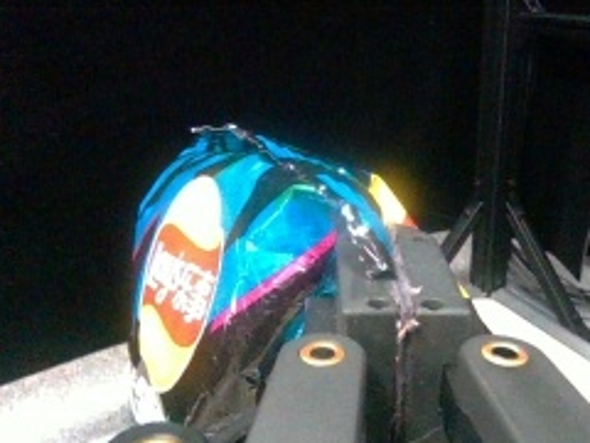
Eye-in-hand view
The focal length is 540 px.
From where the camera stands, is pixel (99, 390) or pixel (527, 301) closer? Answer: pixel (99, 390)
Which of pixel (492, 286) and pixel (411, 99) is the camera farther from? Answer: pixel (492, 286)
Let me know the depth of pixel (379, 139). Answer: 1.25 metres
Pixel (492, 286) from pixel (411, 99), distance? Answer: 0.62 metres
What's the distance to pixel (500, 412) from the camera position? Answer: 0.06 metres
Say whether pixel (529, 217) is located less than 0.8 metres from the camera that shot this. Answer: nope
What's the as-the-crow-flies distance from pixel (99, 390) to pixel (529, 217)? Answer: 1.17 metres
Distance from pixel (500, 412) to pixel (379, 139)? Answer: 1.22 metres
